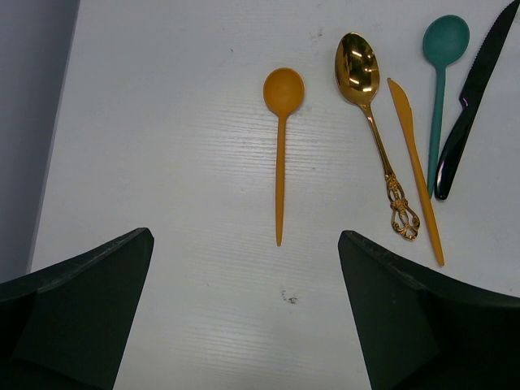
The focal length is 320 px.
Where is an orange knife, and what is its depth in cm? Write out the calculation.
Position in the image: (414, 171)
Endpoints: (396, 83), (444, 262)
Size in the image = sqrt((444 - 396)^2 + (262 - 83)^2) = 185 px
Physical size ≈ 17.9 cm
Distance from the camera = focal length * physical size / size in the image = 320 * 17.9 / 185 = 31.0 cm
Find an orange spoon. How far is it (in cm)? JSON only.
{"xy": [281, 146], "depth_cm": 31.9}
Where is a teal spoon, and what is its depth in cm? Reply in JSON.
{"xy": [440, 81], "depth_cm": 30.5}
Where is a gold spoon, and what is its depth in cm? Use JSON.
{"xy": [366, 106], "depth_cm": 31.2}
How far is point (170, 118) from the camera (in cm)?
34.3
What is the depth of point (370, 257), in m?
0.110
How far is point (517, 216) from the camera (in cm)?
28.6
